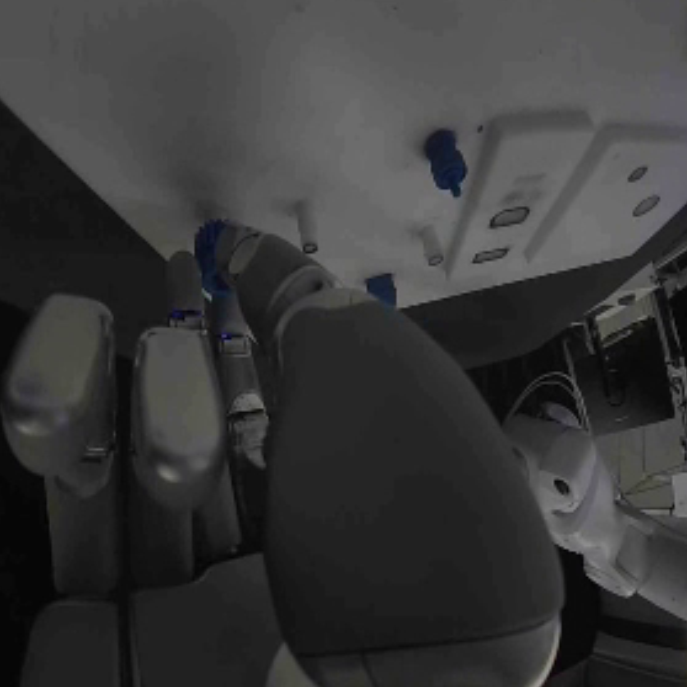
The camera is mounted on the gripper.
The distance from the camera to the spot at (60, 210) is 103 millimetres.
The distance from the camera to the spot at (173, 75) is 77 millimetres.
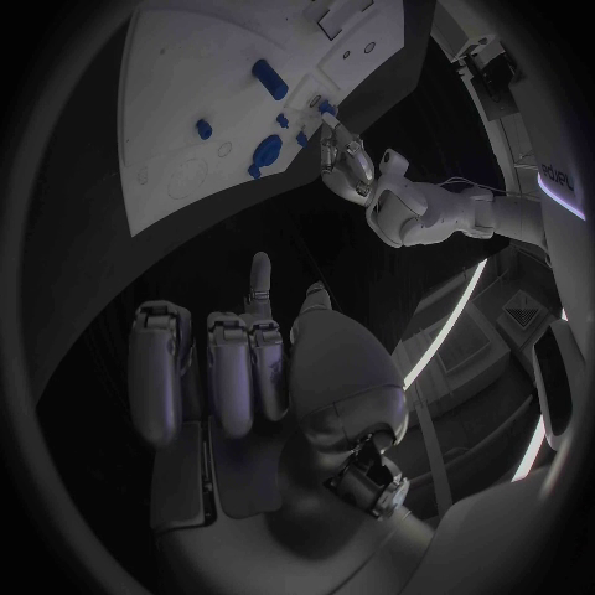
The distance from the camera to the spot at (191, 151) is 148 millimetres.
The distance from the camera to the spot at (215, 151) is 179 millimetres.
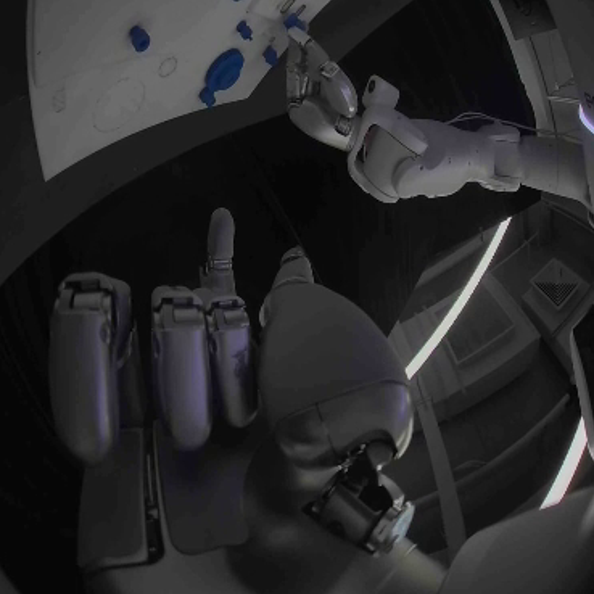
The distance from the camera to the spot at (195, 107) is 251 millimetres.
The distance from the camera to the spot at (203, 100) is 237 millimetres.
